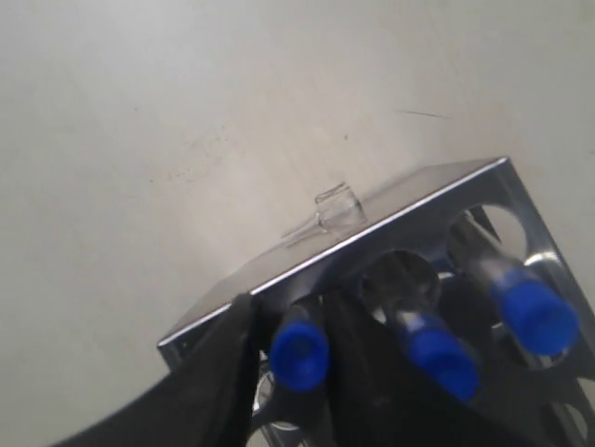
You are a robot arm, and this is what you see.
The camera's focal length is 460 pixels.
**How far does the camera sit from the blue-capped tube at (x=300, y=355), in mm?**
Approximately 97 mm.

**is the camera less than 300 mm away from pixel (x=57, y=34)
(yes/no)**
yes

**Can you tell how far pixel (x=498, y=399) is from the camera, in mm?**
It's 125 mm away.

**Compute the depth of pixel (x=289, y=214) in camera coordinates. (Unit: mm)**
It's roughly 211 mm from the lens.

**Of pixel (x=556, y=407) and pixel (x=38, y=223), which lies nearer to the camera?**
Pixel (x=556, y=407) is nearer the lens.

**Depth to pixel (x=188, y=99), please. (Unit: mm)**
Estimated at 211 mm.

